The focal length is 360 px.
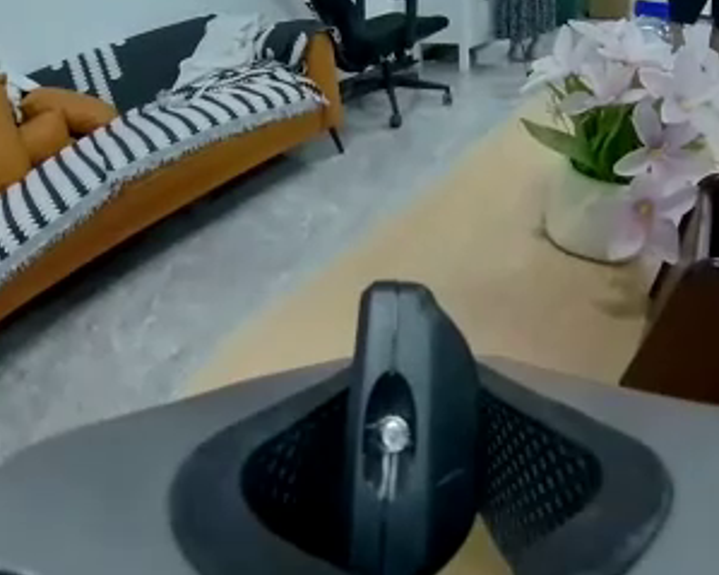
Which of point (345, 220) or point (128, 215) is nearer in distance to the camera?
point (128, 215)

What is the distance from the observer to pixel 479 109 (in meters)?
1.631

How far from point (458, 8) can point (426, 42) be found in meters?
0.353

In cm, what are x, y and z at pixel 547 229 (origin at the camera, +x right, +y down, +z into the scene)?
(18.2, -4.9, 32.4)

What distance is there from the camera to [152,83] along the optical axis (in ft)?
3.927

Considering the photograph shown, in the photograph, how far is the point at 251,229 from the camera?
3.944ft

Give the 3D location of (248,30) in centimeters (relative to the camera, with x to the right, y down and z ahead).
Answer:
(-47.6, -98.5, 118.8)

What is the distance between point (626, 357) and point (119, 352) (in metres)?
1.083

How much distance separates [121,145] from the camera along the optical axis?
0.928m

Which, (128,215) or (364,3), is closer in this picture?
(128,215)

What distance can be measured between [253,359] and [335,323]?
71 millimetres

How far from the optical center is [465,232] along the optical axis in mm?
355

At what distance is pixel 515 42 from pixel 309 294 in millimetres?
2716

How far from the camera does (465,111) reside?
5.335ft

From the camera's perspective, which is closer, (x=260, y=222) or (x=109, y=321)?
(x=109, y=321)

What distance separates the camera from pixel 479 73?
2.033 m

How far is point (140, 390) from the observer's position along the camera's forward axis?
2.764 ft

